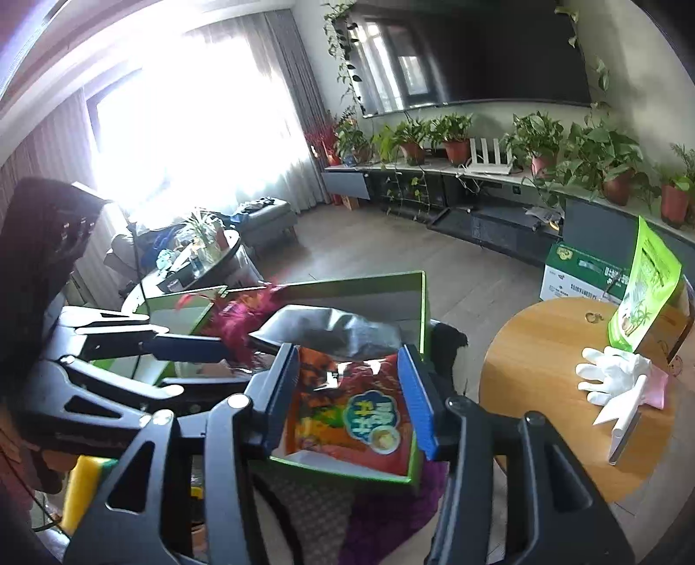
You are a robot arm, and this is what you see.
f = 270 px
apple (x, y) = not found
pixel of the orange snack bag = x=348, y=413
depth gap pixel x=245, y=132 vs pixel x=465, y=431 = 207.2 cm
grey foil bag position in the image = x=330, y=330
3D dist pixel x=171, y=132 to the pink feather toy at x=243, y=317 = 261.6 cm
more distant of pixel x=246, y=132 / pixel x=532, y=261 = pixel x=246, y=132
